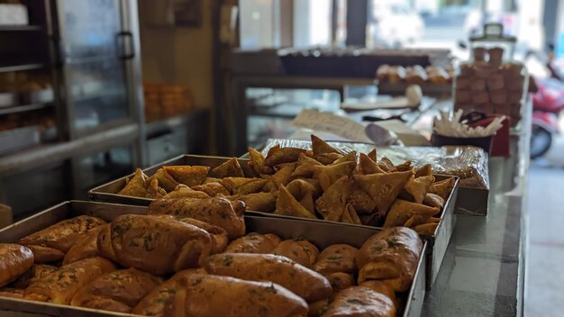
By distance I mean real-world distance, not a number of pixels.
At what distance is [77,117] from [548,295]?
9.32 feet

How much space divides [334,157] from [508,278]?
418 mm

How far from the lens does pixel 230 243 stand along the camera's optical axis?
0.96 meters

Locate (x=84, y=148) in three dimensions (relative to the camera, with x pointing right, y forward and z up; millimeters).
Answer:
(-1176, 3520, 62)

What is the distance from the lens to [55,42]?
3195 mm

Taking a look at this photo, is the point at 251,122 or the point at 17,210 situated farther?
the point at 251,122

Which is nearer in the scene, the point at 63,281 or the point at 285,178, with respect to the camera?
the point at 63,281

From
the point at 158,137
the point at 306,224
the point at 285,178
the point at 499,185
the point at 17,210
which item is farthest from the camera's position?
the point at 158,137

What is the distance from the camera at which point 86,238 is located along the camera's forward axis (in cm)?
100

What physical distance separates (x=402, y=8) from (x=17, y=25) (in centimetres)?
528

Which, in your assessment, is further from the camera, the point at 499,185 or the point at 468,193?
the point at 499,185

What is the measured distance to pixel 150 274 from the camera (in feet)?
2.88

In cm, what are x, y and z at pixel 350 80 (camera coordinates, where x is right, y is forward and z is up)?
(48, 413, 54)

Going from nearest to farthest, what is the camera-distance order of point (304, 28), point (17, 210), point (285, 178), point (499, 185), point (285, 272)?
point (285, 272)
point (285, 178)
point (499, 185)
point (17, 210)
point (304, 28)

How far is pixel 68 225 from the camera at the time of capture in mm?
1058

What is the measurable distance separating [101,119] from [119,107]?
21cm

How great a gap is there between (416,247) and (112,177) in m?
3.30

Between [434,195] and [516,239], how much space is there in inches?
14.0

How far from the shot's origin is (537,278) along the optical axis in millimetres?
3438

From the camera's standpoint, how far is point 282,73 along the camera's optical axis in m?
4.36

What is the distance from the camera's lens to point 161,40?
513cm

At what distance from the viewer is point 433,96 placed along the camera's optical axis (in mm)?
3572

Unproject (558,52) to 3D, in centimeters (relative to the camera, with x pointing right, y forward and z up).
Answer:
(321, 688, 123)
